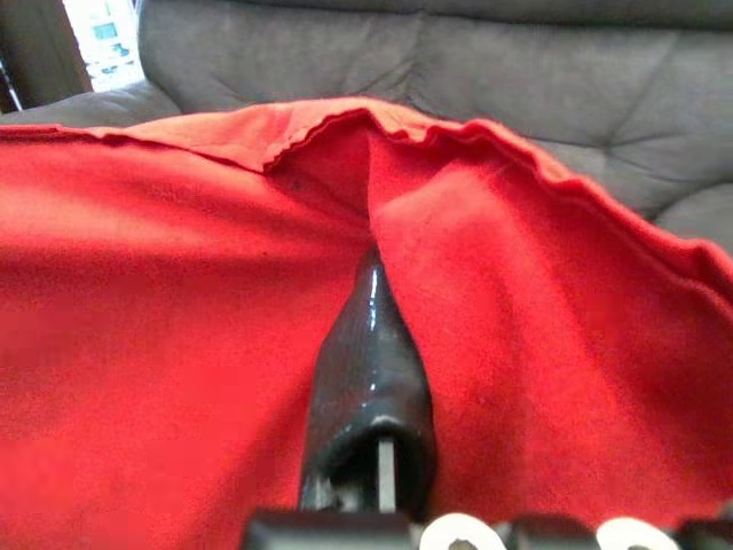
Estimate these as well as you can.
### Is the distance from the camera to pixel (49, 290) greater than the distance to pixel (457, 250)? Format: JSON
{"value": true}

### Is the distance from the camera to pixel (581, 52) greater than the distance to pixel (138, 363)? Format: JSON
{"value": true}

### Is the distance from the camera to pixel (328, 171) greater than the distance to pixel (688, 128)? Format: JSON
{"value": false}

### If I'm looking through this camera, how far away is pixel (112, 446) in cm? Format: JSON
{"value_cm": 9.9}

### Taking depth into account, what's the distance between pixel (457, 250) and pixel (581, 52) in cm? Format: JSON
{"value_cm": 88.2}

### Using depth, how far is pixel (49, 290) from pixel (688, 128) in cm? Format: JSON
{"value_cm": 90.7}

